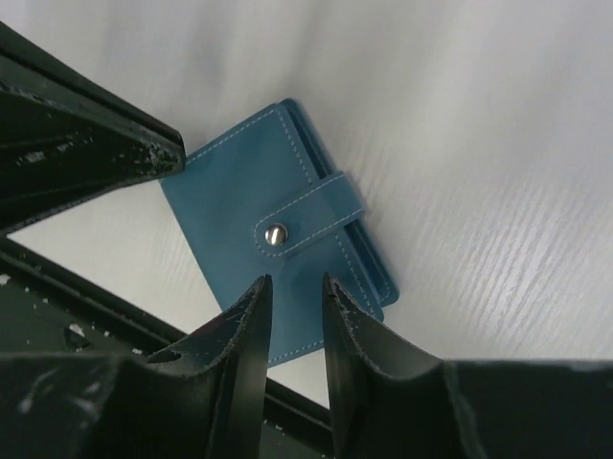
camera to the spot at (350,194) distance pls
[metres] Answer: 0.155 m.
depth from camera for the spot at (420,254)
[metres] Answer: 0.163 m.
Which is more close to camera, the spot at (549,272) or the spot at (296,98)? Answer: The spot at (549,272).
depth from camera for the spot at (556,417)
[metres] Answer: 0.031 m.
What's the distance from my viewpoint to the spot at (542,58) (metres)? Answer: 0.143 m.
Has the spot at (466,426) got more than 0.074 m of space between it and the camera? Write 1 for yes and 0 for no. Answer: 0
What's the spatial distance between the spot at (556,417) and the spot at (466,426) (metres)? Answer: 0.007 m.
Using depth, how far is the spot at (549,272) from the spot at (420,254) (metres)? Answer: 0.051 m.
